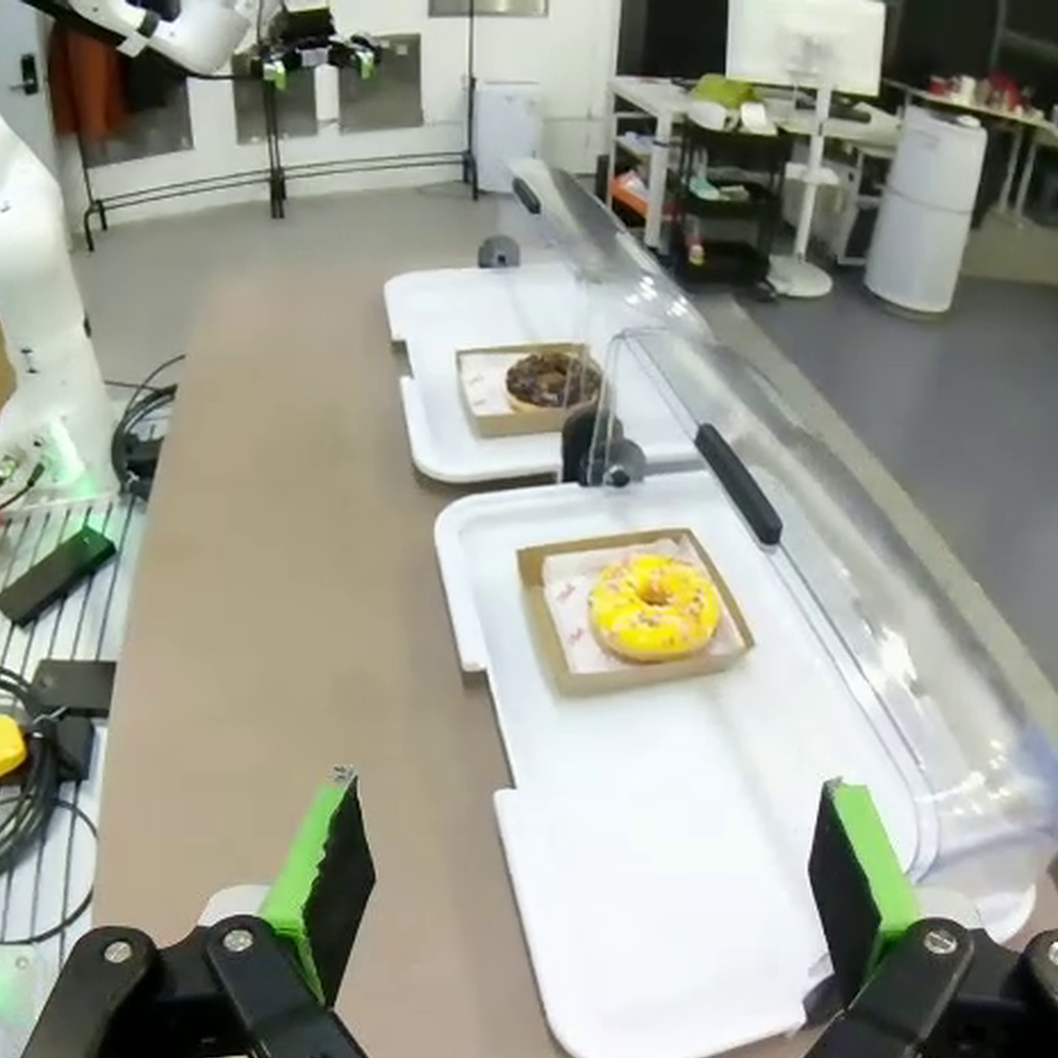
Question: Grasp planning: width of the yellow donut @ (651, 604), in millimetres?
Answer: 92 mm

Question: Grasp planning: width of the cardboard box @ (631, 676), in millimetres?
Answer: 145 mm

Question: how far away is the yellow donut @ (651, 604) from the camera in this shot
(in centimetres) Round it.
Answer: 60 cm

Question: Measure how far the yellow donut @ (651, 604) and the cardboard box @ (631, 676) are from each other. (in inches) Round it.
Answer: 3 in

